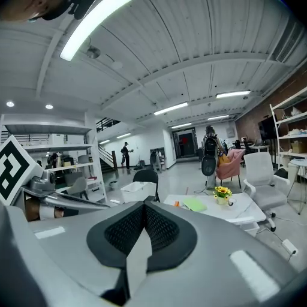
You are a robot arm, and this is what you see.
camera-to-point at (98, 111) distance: 2.51 meters
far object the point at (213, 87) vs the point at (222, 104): the point at (222, 104)
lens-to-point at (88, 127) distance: 1.77 meters
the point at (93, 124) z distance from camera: 2.31 meters
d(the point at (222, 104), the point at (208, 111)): 0.89 meters
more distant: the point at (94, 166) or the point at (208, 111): the point at (208, 111)
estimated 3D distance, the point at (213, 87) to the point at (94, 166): 4.37 meters
